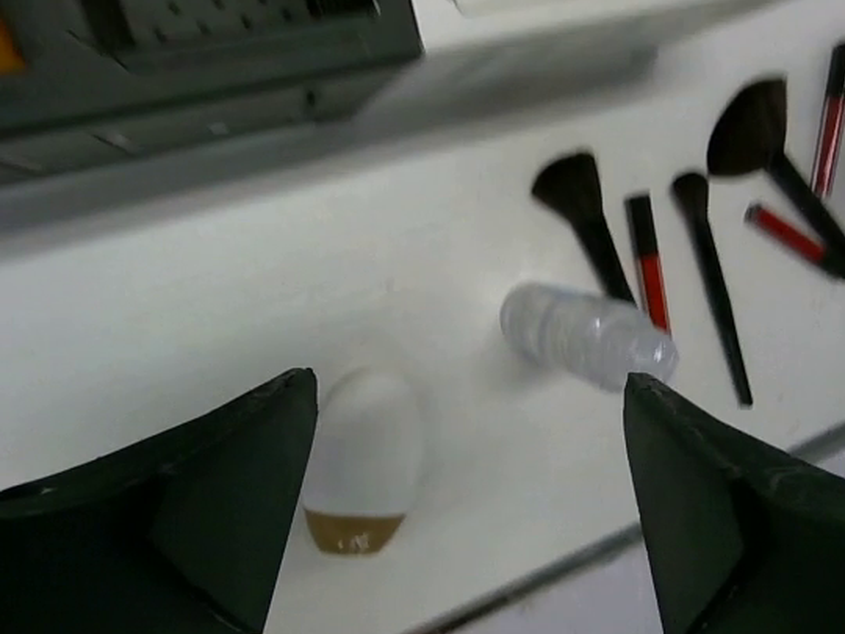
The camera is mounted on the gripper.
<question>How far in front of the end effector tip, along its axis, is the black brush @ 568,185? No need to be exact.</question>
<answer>0.19 m</answer>
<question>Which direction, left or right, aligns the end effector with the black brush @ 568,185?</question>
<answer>right</answer>
